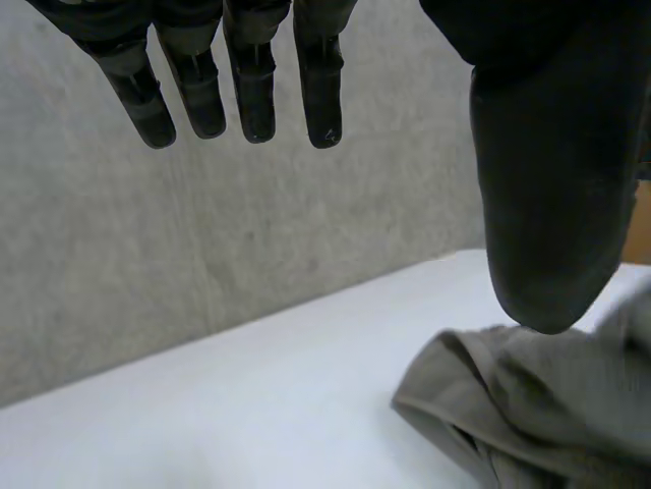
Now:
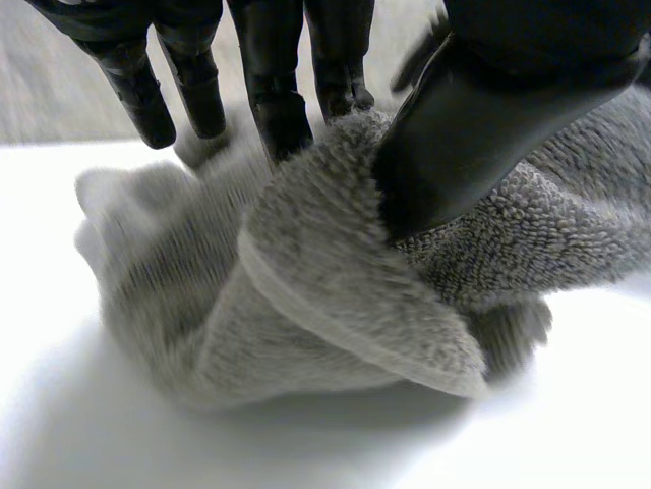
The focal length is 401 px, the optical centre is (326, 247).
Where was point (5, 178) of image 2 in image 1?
[230, 379]
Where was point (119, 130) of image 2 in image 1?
[283, 301]
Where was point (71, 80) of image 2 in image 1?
[247, 271]
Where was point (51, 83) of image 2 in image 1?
[234, 277]
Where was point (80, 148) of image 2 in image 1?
[260, 326]
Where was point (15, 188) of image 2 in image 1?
[245, 392]
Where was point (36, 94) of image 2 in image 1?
[224, 289]
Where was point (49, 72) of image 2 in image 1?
[232, 270]
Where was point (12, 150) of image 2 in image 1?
[214, 341]
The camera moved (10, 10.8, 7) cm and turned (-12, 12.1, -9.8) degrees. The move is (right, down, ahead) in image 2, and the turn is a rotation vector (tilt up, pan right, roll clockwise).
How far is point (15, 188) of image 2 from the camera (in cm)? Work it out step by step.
In image 1: (245, 392)
Lens distortion: small
Corrected for the turn = (245, 392) rotated by (12, -12.1, 9.8) degrees = (141, 286)
Parallax in x = 141 - 15 = 126 px
Pixels from centre = 141 - 326 = -185 px
Depth = (focal length * move right - pixels from centre * move ahead) / parallax = (401 * 10 - (-185) * 7) / 126 = (4010 - (-1295)) / 126 = 5305 / 126 = 42.1 cm
